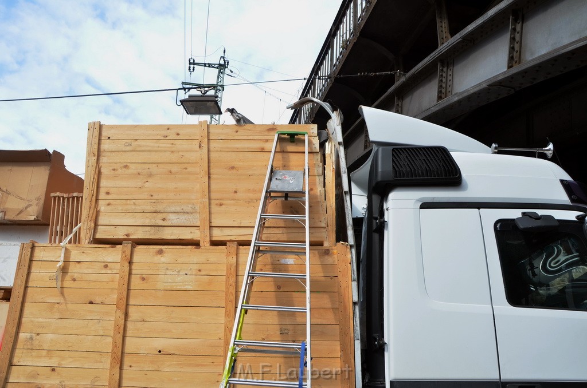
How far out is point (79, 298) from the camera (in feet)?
11.8

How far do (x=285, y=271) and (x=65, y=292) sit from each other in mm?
1982

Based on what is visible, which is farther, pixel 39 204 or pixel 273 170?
pixel 39 204

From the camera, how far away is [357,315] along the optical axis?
3143 millimetres

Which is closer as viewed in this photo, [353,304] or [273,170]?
[353,304]

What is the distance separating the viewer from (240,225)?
3.95 meters

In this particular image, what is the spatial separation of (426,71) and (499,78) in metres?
2.08

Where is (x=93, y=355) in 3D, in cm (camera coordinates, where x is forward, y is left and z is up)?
(343, 171, -138)

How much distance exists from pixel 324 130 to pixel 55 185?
14.3 ft

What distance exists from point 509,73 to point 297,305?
449cm

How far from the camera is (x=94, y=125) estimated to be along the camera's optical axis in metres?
4.24

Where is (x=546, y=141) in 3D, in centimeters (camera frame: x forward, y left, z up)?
(695, -437, 91)

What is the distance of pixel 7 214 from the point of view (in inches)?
243

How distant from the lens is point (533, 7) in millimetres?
5434

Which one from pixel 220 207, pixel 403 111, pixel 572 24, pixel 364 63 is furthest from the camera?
pixel 364 63

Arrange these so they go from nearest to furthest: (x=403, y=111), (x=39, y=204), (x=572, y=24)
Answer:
1. (x=572, y=24)
2. (x=39, y=204)
3. (x=403, y=111)

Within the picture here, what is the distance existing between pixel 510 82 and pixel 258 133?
392cm

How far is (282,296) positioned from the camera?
3510mm

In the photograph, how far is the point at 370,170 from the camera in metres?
3.31

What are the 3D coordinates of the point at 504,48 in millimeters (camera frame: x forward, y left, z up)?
(5887, -3081, 2134)

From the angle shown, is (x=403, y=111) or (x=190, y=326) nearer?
(x=190, y=326)

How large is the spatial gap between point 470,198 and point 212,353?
7.92 feet

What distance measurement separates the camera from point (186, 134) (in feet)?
13.8
